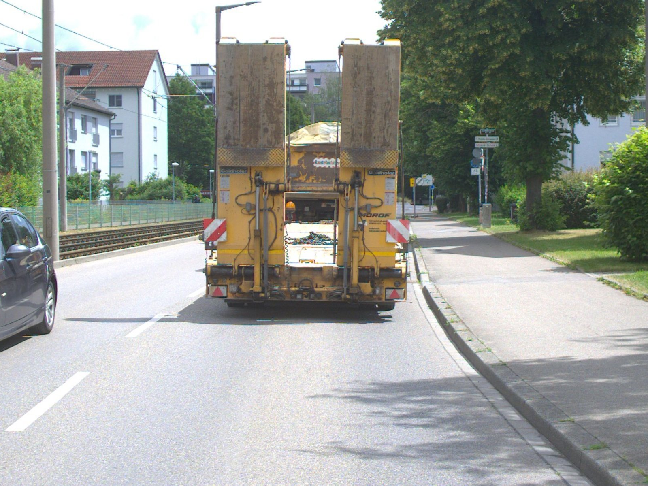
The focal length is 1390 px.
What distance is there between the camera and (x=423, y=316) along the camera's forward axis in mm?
17764

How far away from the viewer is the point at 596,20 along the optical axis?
147 ft

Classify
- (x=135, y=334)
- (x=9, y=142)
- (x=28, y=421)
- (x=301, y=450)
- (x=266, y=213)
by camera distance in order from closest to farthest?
(x=301, y=450) < (x=28, y=421) < (x=135, y=334) < (x=266, y=213) < (x=9, y=142)

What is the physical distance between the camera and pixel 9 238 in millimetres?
14482

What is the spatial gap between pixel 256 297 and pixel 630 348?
551 centimetres

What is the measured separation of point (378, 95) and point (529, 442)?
27.4ft

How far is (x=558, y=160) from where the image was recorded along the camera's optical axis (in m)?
46.0

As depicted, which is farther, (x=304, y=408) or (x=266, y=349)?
(x=266, y=349)

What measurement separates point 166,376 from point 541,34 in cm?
3439

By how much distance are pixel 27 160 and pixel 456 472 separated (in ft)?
207

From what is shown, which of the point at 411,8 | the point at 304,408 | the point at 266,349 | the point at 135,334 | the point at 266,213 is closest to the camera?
the point at 304,408

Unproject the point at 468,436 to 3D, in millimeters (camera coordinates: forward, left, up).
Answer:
(9051, -940, -1251)

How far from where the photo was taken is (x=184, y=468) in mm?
7884

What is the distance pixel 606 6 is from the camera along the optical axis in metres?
43.1

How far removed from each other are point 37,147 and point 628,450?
210ft

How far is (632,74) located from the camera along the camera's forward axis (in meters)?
45.6

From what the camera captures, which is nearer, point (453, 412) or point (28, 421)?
point (28, 421)

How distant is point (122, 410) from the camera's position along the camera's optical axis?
9.79 metres

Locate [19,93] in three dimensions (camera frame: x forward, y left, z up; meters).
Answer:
(70.11, 15.44, 7.51)

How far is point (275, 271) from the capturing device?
16.9 metres

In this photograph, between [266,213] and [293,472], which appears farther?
[266,213]

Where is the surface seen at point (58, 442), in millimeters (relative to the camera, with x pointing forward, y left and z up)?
(8440, 1619, -1206)

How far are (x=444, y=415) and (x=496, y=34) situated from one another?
3426 centimetres
